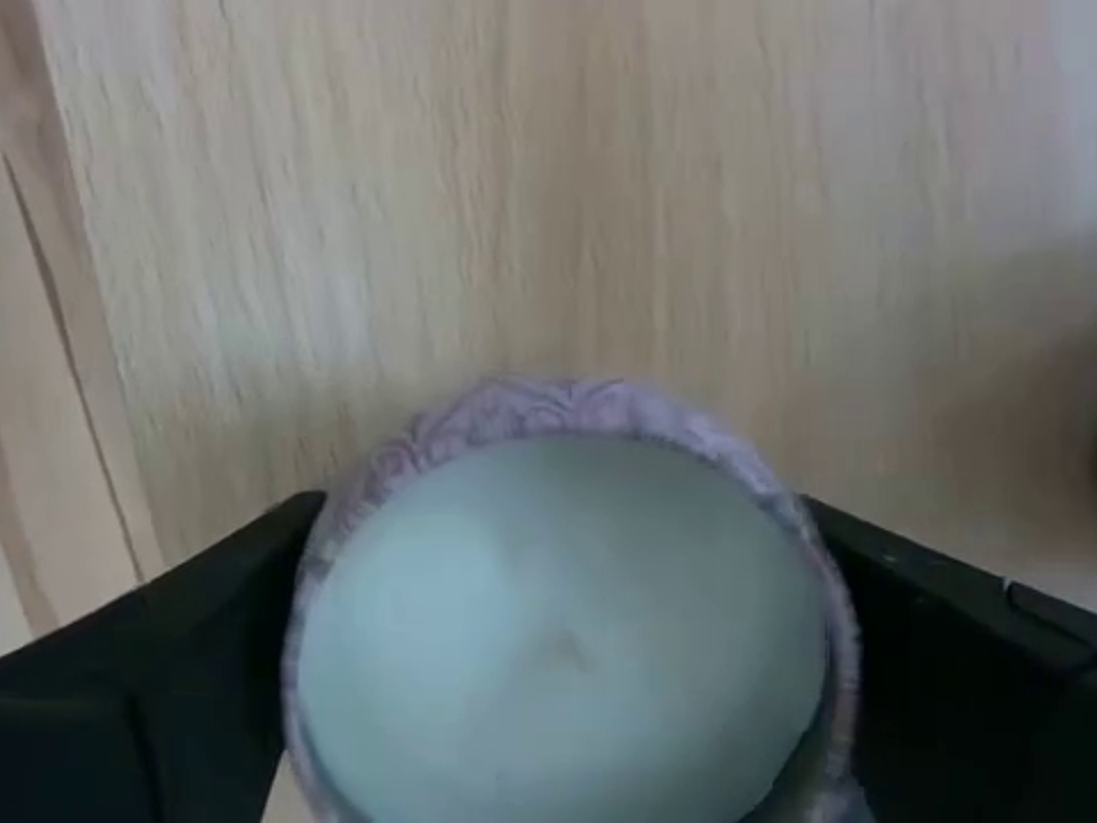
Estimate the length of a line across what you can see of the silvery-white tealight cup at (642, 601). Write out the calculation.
Real size ≈ 5.9 cm
Edge pixels: (293, 601), (849, 601)
Size in the image = 849 - 293 = 556 px
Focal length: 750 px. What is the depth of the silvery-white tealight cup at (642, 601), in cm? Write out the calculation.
Depth = focal length × real size / size in the image = 750 × 5.9 / 556 = 8.0 cm
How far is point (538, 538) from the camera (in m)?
0.084
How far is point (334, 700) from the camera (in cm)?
8.2
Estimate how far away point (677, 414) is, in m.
0.078
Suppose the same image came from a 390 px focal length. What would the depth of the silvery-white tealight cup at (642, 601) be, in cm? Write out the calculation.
Depth = focal length × real size / size in the image = 390 × 5.9 / 556 = 4.1 cm
